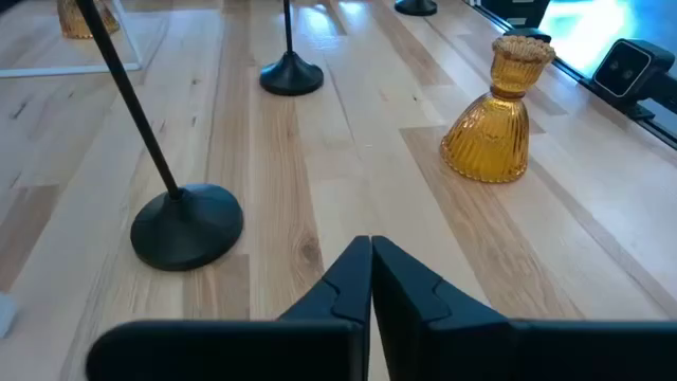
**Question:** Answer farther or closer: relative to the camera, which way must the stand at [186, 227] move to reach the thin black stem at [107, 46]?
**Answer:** closer

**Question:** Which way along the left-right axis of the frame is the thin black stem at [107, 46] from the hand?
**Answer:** left

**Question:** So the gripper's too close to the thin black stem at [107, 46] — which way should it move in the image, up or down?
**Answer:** down

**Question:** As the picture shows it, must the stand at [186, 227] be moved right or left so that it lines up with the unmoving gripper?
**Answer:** right

